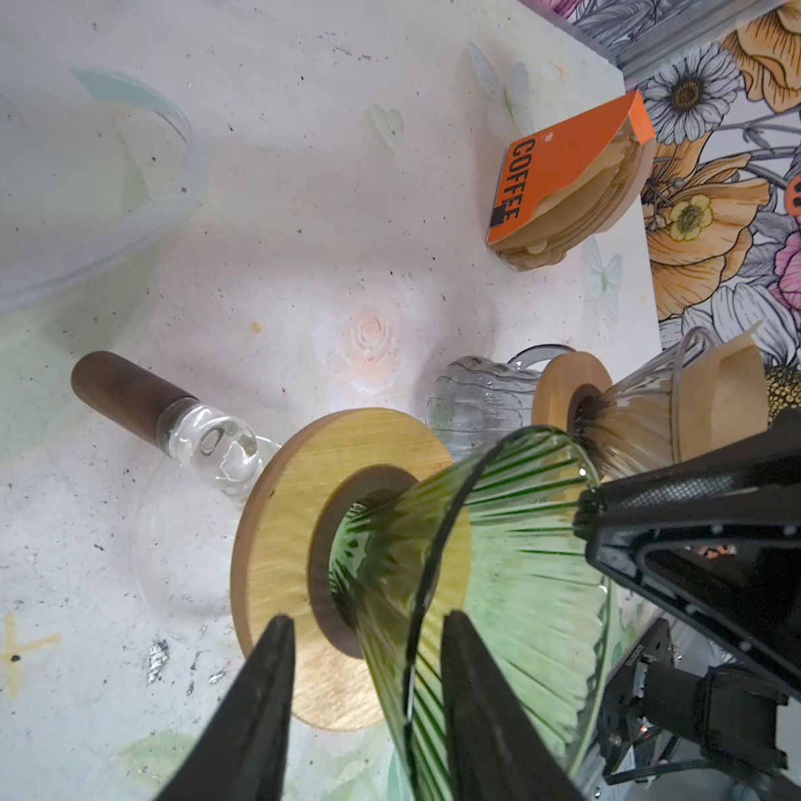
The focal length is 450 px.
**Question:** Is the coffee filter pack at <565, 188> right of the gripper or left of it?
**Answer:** Pretty sure it's right.

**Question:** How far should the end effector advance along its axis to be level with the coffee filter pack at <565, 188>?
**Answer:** Approx. 0.343 m.

